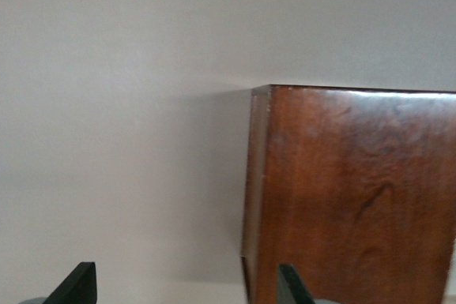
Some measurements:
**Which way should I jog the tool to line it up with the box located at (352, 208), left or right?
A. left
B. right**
B.

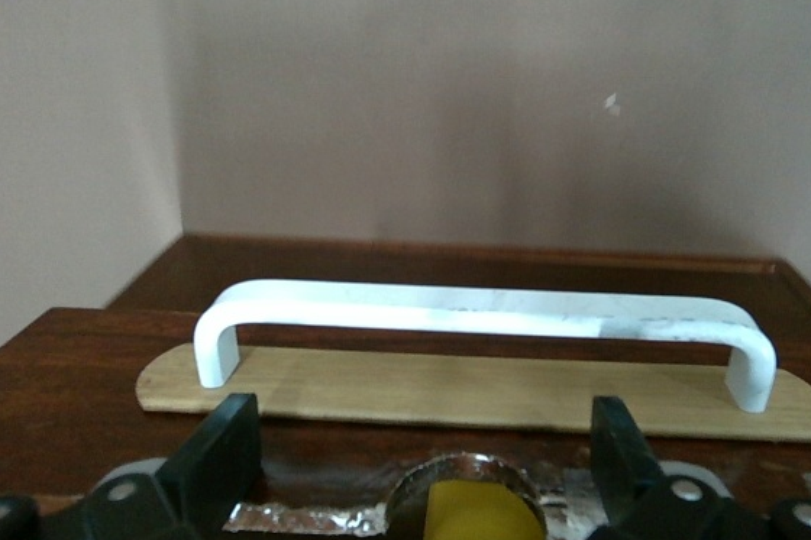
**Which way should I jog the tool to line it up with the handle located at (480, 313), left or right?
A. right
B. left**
A.

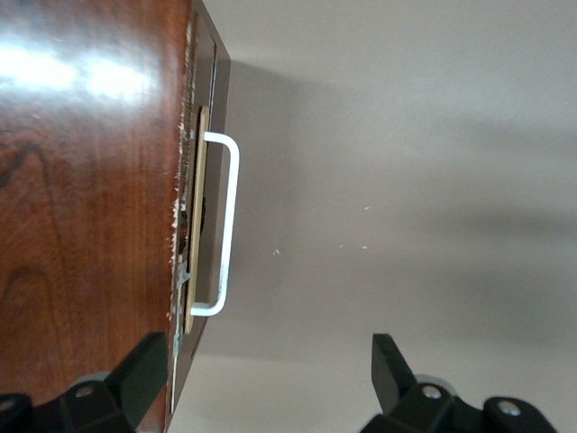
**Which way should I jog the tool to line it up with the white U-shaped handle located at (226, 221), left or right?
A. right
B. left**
B.

